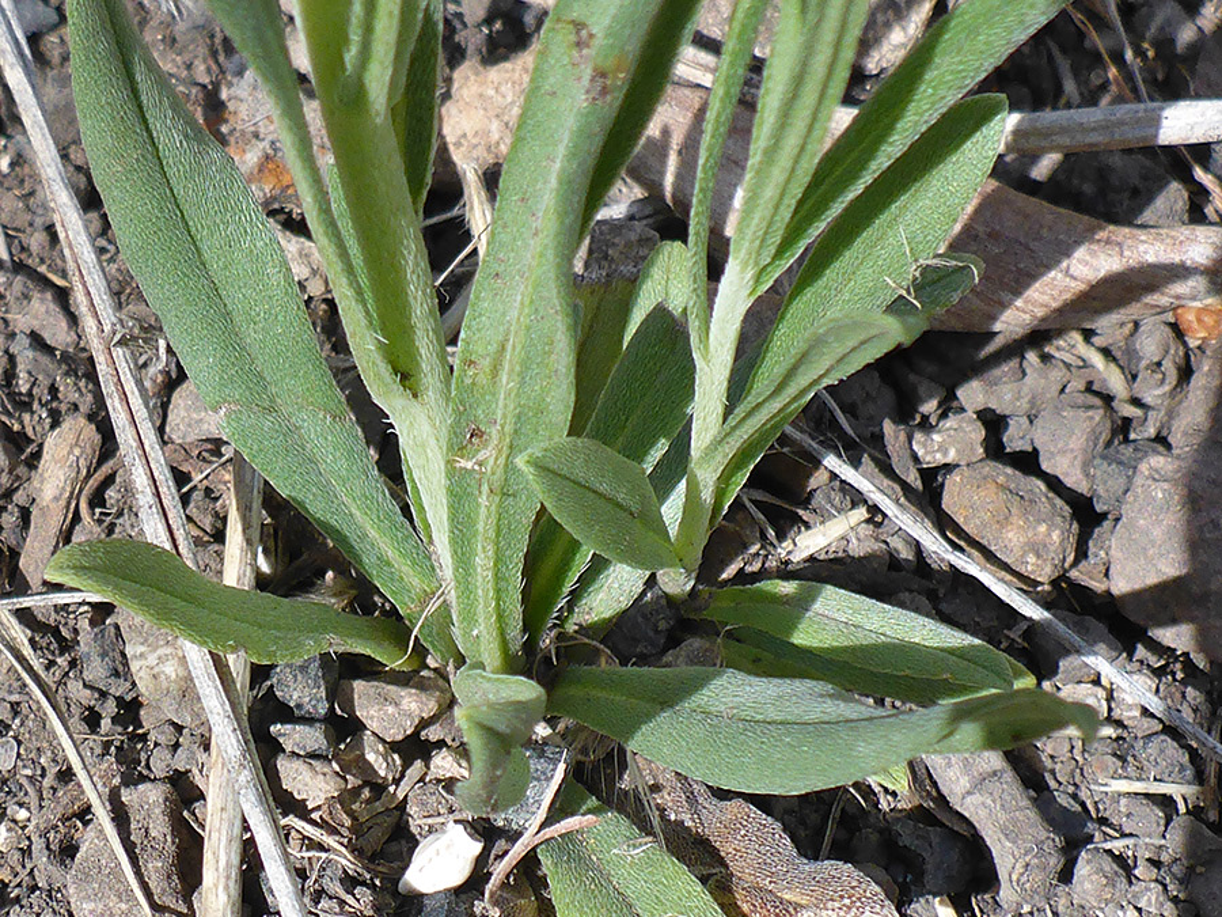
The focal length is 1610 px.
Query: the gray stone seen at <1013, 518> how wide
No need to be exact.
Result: Approximately 1 cm.
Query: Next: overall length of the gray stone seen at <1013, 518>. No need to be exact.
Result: Approximately 2 cm.
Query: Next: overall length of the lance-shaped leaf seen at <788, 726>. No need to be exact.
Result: Approximately 6 cm.
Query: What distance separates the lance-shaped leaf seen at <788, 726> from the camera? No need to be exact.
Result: Approximately 17 cm.
